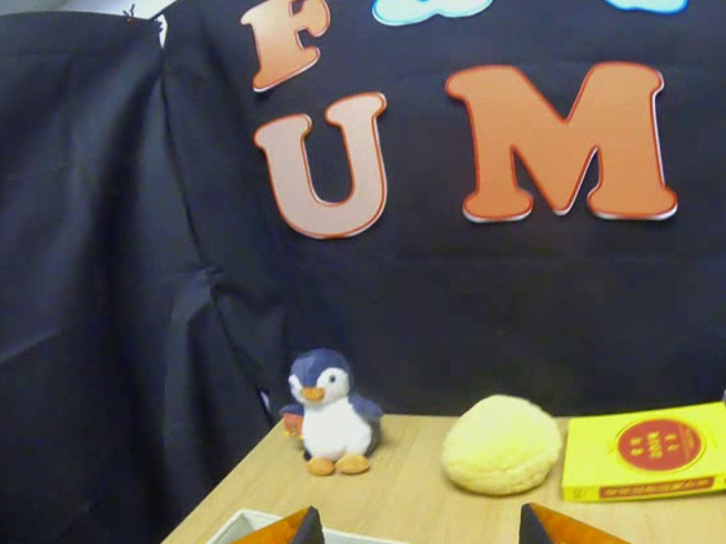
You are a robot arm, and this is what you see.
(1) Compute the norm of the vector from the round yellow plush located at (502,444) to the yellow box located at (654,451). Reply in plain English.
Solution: The yellow box located at (654,451) lies at a distance from the round yellow plush located at (502,444) of about 0.221 m.
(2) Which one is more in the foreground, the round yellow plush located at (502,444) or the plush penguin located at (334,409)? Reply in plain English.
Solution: The nearer to the camera, of the round yellow plush located at (502,444) and the plush penguin located at (334,409), is the round yellow plush.
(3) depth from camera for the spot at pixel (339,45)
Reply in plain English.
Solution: The spot at pixel (339,45) has a depth from the camera of 0.745 m.
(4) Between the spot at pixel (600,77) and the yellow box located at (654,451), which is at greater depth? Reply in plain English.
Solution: In this photo, of the spot at pixel (600,77) and the yellow box located at (654,451), the more distant one is the spot at pixel (600,77).
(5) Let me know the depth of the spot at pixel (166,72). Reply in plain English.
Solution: Measured from the camera, the spot at pixel (166,72) is 0.966 m away.
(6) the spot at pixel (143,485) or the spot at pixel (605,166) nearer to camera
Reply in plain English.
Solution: Between the spot at pixel (143,485) and the spot at pixel (605,166), the one more in the foreground is the spot at pixel (605,166).
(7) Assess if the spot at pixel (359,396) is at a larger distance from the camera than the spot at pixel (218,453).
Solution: no
